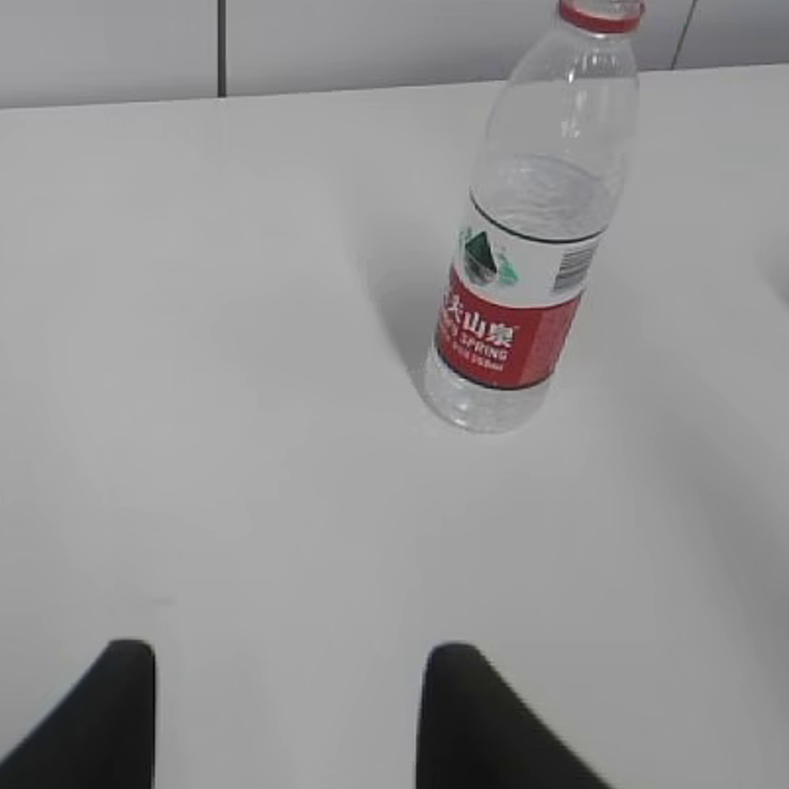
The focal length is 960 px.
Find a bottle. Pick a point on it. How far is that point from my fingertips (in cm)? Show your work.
Where the fingertips would meet: at (296, 688), depth ≈ 12.0 cm
Bottle: at (528, 230), depth ≈ 39.4 cm
Forward = object depth − fingertip depth = 39.4 − 12.0 = 27.4 cm
Right of the fingertips ≈ 9.9 cm
Down from the fingertips ≈ -11.5 cm
Total distance = √(forward² + right² + down²) = √(27.4² + 9.9² + (-11.5)²) = 31.3 cm
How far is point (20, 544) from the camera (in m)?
0.43
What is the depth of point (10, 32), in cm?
67.1
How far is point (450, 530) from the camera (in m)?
0.44
